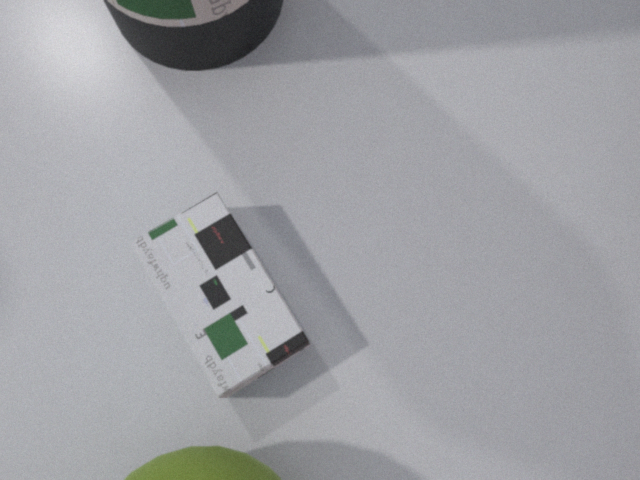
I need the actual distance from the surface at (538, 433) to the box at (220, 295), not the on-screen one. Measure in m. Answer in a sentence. It comes to 0.149 m.
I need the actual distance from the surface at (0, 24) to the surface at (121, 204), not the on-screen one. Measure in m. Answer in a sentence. It comes to 0.116 m.
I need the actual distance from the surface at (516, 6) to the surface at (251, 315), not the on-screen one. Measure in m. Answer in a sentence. It comes to 0.206 m.
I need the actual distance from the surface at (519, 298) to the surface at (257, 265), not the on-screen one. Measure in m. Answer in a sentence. It comes to 0.120 m.
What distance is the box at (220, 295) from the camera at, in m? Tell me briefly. Around 0.272 m.
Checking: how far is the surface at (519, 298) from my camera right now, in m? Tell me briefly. Estimated at 0.297 m.
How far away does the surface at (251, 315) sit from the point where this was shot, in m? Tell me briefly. 0.270 m, roughly.
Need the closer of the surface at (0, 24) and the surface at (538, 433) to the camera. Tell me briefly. Looks like the surface at (538, 433).
